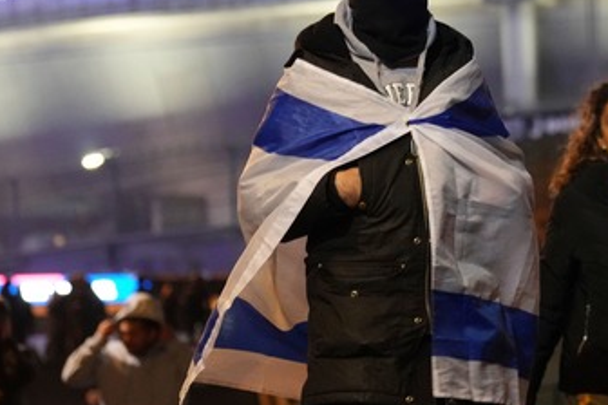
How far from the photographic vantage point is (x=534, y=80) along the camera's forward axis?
39.9 metres

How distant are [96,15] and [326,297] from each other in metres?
37.2

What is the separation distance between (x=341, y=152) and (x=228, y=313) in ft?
1.61

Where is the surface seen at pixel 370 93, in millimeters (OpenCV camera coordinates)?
(145, -241, 5369)

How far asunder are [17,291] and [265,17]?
20.8 metres

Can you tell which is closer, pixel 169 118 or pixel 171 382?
pixel 171 382

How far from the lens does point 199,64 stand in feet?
140

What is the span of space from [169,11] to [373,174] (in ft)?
122

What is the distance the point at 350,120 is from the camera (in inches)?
211

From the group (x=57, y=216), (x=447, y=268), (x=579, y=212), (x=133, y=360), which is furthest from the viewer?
(x=57, y=216)

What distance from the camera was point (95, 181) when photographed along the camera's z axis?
41914 mm

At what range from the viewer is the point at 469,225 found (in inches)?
209

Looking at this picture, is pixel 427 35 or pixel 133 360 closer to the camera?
pixel 427 35

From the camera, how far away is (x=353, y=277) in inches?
208

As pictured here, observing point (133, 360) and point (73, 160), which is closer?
point (133, 360)

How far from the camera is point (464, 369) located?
5204 mm

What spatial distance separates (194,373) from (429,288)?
642 mm

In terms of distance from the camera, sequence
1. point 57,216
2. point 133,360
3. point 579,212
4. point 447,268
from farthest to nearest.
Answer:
point 57,216, point 133,360, point 579,212, point 447,268

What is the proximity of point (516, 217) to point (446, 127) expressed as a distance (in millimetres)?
261

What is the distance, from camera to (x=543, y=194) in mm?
39048

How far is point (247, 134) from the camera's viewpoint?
1662 inches

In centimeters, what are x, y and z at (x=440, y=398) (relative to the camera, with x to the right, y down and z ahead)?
(29, 42, 519)

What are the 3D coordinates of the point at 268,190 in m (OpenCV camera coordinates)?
(-0.08, -0.03, 5.40)
